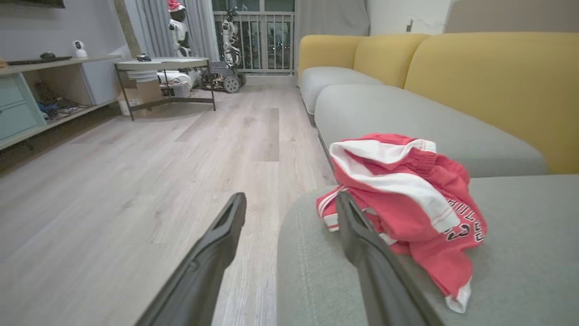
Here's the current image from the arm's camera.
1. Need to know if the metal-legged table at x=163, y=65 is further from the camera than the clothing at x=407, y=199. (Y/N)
Y
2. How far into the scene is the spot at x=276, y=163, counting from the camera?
The depth is 1.32m.
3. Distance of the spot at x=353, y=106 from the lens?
Around 1.04m.
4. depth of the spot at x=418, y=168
Close to 0.30m.
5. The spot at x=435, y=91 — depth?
That's 1.23m.
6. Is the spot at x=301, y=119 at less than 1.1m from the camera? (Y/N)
N
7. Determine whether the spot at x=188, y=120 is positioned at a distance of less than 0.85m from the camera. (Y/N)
N
